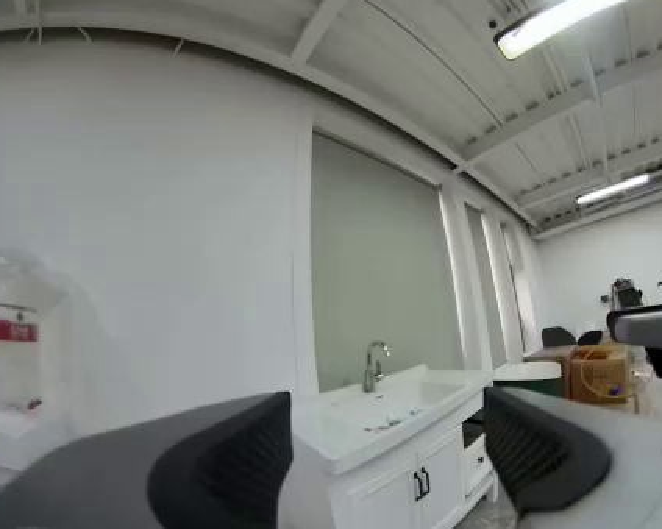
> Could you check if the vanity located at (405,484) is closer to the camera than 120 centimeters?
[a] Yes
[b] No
a
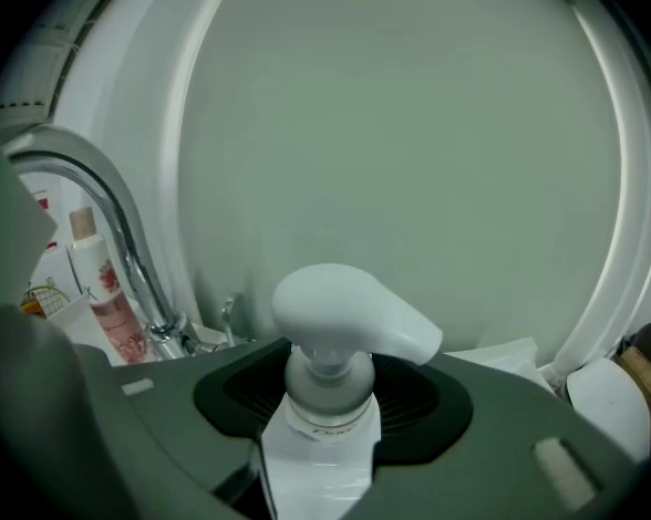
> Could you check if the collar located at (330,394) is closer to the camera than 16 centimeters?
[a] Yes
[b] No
a
